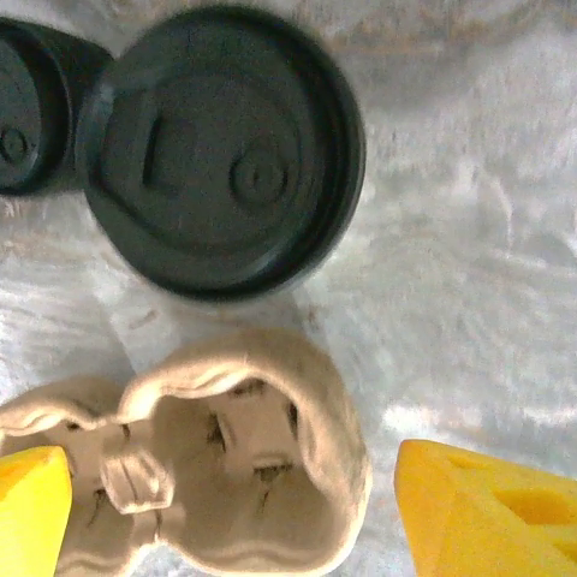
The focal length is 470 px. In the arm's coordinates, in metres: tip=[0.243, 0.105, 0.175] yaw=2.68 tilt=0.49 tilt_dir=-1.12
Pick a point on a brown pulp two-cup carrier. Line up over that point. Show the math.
Brown pulp two-cup carrier: pixel (202, 469)
Spot straight below the gripper: (353, 311)
Offset right in the image ≈ -0.067 m
Offset up in the image ≈ -0.078 m
Image right, in the arm's axes = (cos(yaw), sin(yaw)) = (cos(2.68), sin(2.68)) = (-0.895, 0.445)
Image up, in the arm's axes = (-sin(yaw), cos(yaw)) = (-0.445, -0.895)
Move = offset right × image right + offset up × image up = -0.067 × (-0.895, 0.445) + (-0.078) × (-0.445, -0.895) = (0.095, 0.040) m
Target = tip + move = (0.243, 0.105) + (0.095, 0.040) = (0.338, 0.145) m
Length of the move = √(0.095² + 0.040²) = 0.103 m
Lined up before moving (within 0.02 m)? 0.103 ≥ 0.02, so no
